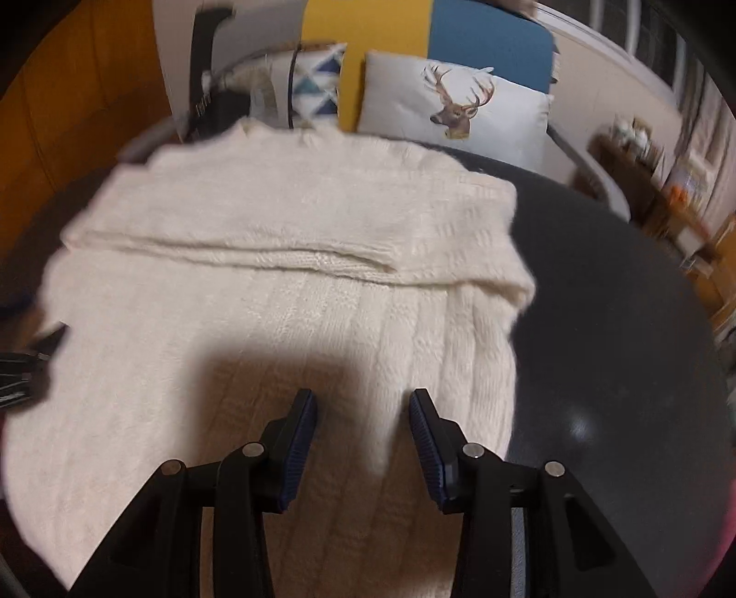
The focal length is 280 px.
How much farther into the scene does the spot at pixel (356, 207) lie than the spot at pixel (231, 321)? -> Close to 3.4 cm.
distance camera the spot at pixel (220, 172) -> Roughly 22.3 cm from the viewpoint.
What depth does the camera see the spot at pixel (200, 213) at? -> Its depth is about 17.8 cm.
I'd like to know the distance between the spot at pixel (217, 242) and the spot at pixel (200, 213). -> Approximately 4.6 cm.
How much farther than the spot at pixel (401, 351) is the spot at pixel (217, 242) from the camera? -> 2.6 cm.
